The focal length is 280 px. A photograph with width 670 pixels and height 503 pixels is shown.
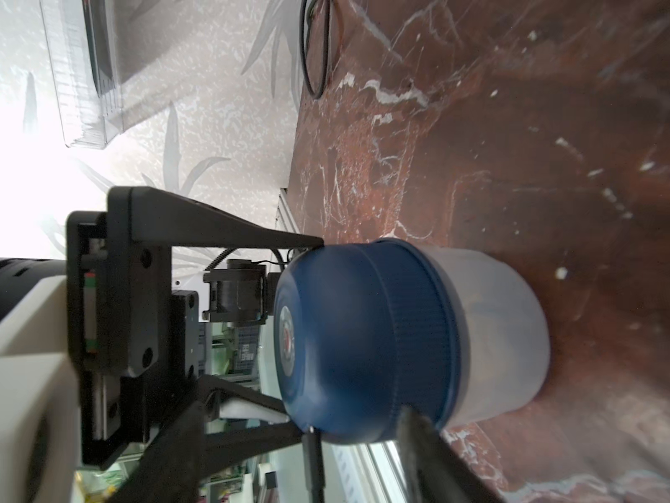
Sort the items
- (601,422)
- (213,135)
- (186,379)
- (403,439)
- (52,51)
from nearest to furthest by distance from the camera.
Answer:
(403,439), (601,422), (186,379), (52,51), (213,135)

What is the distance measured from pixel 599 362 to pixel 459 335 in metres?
0.06

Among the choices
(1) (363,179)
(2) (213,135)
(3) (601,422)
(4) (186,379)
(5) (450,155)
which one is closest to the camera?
(3) (601,422)

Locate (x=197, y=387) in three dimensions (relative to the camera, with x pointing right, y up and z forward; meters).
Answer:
(-0.080, -0.072, 0.152)

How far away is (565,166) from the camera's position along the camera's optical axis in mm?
140

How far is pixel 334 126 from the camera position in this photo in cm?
38.3

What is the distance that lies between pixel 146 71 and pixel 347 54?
40.0 cm

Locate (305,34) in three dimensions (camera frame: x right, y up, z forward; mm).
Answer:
(-55, 361, 502)

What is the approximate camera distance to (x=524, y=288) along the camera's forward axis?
0.15 metres

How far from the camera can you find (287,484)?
55.0 centimetres

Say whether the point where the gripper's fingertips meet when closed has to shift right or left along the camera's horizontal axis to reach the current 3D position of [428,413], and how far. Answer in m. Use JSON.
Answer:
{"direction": "right", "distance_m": 0.047}

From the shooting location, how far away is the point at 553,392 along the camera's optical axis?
14.1 cm

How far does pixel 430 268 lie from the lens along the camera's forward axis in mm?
126

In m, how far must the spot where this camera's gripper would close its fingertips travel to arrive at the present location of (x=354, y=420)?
0.03

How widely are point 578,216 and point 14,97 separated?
0.77 metres

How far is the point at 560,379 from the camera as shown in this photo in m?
0.14

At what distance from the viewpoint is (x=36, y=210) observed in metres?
0.53

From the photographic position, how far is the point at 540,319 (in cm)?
14.1

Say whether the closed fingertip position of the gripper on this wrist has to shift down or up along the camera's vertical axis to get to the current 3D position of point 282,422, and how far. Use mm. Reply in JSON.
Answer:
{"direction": "down", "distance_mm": 31}

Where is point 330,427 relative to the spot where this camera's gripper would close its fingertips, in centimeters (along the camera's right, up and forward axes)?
(0.9, -1.3, 1.8)

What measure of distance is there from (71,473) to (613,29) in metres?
0.23

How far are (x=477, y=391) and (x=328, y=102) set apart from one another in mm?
383

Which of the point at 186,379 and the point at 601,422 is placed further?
the point at 186,379

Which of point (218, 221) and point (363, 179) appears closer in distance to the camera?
point (218, 221)

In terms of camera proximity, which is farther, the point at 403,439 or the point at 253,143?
the point at 253,143

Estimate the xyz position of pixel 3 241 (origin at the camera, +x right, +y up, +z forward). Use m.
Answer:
(-0.732, 0.022, 0.530)

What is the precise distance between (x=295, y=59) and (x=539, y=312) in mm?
595
